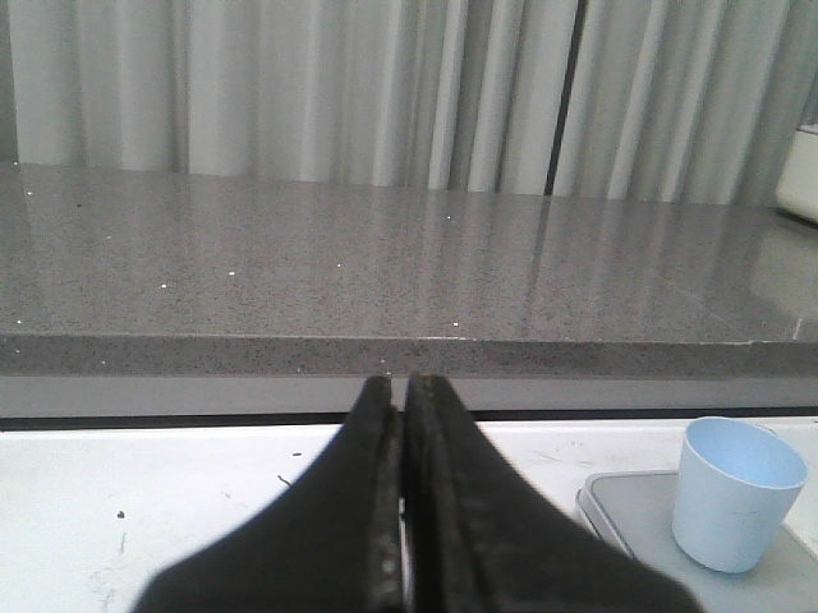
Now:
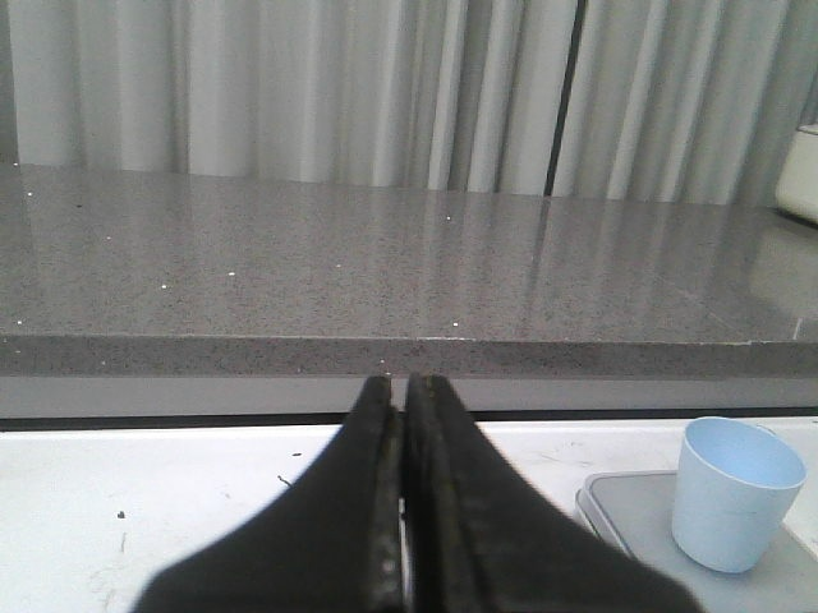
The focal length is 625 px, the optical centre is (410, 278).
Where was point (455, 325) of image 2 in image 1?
[456, 324]
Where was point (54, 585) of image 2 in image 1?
[53, 585]
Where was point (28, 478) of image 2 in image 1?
[28, 478]
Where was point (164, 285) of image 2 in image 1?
[164, 284]
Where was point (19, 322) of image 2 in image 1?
[19, 321]
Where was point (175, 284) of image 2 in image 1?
[175, 283]
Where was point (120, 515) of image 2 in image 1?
[120, 515]
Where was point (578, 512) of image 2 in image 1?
[578, 512]
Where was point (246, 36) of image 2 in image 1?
[246, 35]
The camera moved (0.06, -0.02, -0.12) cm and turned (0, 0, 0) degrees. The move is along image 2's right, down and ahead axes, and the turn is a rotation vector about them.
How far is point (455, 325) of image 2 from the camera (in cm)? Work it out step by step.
Same point in image 1: (456, 324)
Lens distortion: small
Without the rotation = (456, 324) rotated by (0, 0, 0) degrees = (456, 324)
Parallax in x = 456 - 455 = 1 px, too small to triangulate
Depth by eye: about 63.2 cm
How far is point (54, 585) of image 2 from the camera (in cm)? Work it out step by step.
Same point in image 1: (53, 585)
Lens distortion: small
Without the rotation = (53, 585) rotated by (0, 0, 0) degrees = (53, 585)
Parallax in x = 53 - 54 = -1 px, too small to triangulate
Depth by eye: about 41.6 cm
